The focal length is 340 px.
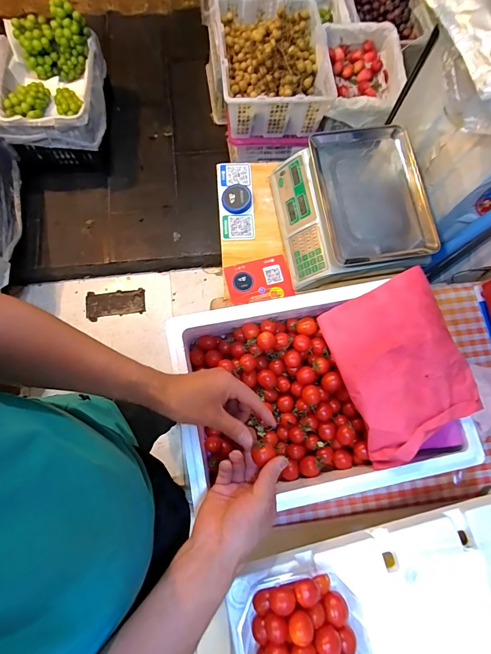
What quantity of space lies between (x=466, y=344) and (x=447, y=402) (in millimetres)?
236

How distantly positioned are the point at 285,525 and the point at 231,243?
646mm

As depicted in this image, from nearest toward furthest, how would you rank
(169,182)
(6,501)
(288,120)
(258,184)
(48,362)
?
(6,501) < (48,362) < (258,184) < (288,120) < (169,182)

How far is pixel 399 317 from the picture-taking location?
0.50m

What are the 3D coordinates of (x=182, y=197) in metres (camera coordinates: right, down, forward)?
(-0.296, -0.613, 1.605)

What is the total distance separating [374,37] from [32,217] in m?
1.60

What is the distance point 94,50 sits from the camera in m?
1.47

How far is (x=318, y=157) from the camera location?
0.80 m

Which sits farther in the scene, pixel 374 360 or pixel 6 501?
pixel 374 360

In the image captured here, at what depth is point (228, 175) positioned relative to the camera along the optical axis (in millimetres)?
928

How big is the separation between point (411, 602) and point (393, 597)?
0.068 feet

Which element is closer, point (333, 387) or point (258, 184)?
point (333, 387)

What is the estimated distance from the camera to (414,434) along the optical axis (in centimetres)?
46.0

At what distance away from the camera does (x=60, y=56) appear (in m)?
1.47

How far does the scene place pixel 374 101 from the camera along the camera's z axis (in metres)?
1.15

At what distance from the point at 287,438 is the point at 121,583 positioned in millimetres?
297

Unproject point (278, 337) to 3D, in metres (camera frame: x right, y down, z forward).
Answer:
(0.054, 0.017, 0.545)

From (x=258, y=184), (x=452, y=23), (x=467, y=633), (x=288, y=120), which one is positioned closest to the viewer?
(x=467, y=633)

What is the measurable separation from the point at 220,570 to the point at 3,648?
0.600 ft

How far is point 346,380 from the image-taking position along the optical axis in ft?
1.64

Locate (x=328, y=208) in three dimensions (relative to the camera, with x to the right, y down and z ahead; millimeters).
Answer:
(193, -278, 793)

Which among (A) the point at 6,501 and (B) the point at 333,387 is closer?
(A) the point at 6,501

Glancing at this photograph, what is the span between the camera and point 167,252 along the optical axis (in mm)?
1542
